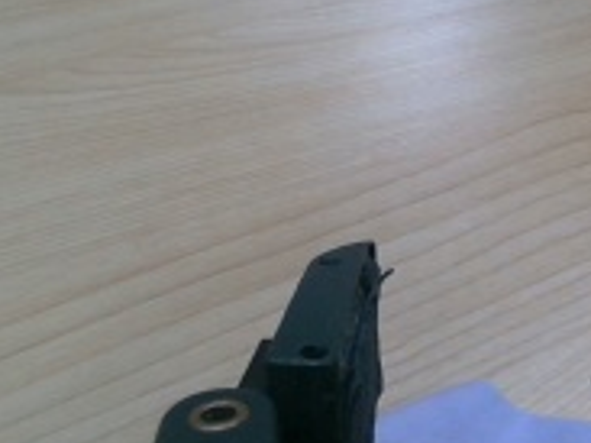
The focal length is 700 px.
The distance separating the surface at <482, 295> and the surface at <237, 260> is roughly 7.4 cm.
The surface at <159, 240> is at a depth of 22.4 cm.
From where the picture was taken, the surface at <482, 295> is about 20.3 cm away.
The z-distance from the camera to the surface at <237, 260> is 21.7 cm.
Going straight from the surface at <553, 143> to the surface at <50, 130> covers 17.5 cm.
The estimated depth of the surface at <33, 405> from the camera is 19.0 cm.
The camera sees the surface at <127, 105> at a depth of 26.5 cm.
